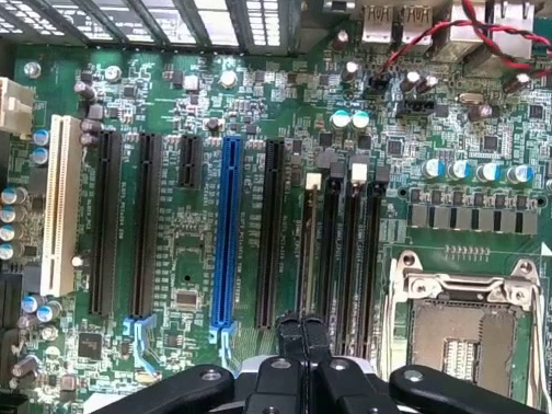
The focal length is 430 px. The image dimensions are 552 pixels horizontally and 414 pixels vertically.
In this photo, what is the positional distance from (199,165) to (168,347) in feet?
0.301

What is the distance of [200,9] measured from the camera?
0.558 feet

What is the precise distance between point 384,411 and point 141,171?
15.6cm

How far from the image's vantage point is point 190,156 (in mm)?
205

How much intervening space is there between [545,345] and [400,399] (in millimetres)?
150

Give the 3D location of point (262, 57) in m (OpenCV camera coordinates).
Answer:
(-0.007, -0.074, 0.213)

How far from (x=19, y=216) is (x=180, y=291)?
8.8cm

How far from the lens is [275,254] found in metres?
0.205

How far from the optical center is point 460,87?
0.692ft

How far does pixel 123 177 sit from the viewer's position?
0.213 meters

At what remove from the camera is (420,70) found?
211mm

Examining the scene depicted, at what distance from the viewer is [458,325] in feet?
0.681

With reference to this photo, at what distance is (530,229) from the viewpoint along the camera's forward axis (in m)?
0.203

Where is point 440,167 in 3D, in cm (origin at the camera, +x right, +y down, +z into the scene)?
(7.7, -1.9, 20.2)

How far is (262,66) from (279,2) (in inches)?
2.24

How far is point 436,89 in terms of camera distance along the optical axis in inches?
8.30

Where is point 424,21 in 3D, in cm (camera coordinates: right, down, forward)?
(6.7, -8.4, 19.5)

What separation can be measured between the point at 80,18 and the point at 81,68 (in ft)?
0.114
